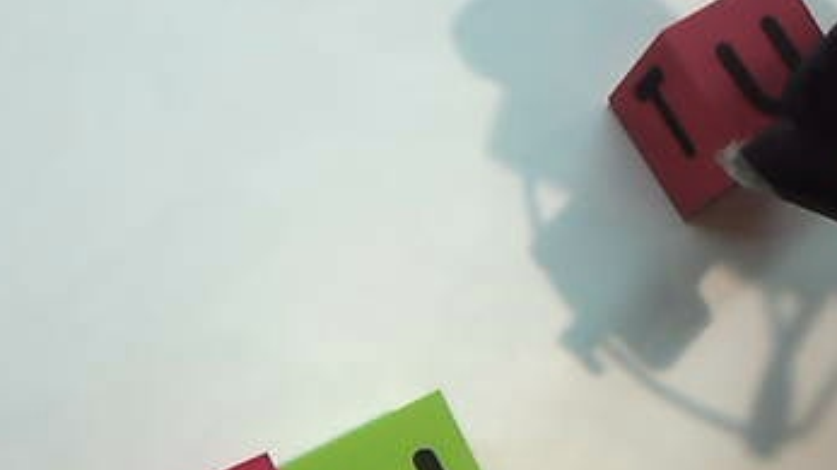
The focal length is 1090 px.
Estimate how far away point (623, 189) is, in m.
0.391
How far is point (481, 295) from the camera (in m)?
0.373
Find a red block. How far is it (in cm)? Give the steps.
Position in the image: (700, 90)
Edges: (640, 148), (818, 29)
Span in the image = sqrt((818 - 640)**2 + (148 - 29)**2) = 214 px
Actual span ~ 7.0 cm
Depth = focal length * actual span / span in the image = 1090 * 7.0 / 214 = 35.7 cm
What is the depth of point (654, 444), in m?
0.377
